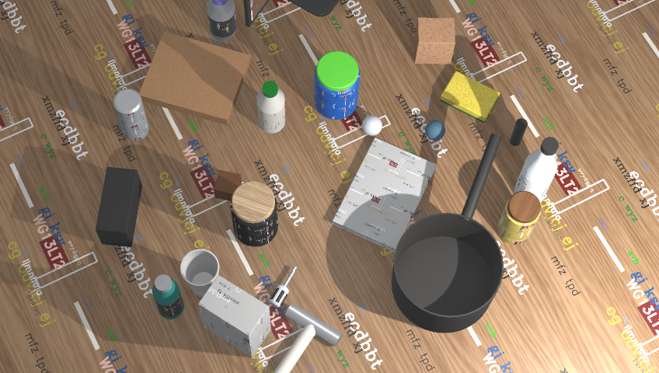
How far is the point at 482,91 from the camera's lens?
2554mm

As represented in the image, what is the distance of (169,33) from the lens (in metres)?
2.588

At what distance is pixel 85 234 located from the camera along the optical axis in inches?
96.50

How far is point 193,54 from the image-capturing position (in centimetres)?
257.1

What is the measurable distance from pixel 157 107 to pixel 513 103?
0.713 meters

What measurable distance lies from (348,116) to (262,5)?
277mm

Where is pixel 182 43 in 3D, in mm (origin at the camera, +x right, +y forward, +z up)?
(-297, 2579, 289)

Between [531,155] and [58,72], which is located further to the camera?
[58,72]

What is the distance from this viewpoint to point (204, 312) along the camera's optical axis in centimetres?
227.5

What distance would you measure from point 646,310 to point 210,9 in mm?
1023

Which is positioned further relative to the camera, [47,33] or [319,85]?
[47,33]

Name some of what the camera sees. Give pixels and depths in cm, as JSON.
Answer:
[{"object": "block", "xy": [119, 207], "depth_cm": 238.5}, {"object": "box", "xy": [235, 315], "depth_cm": 224.0}]

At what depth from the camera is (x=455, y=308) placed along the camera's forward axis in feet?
7.891

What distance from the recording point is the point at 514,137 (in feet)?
8.222

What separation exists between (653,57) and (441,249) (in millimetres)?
616

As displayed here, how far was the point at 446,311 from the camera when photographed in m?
2.402

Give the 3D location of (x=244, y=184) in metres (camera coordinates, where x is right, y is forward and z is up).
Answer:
(-0.156, 2.347, 0.004)
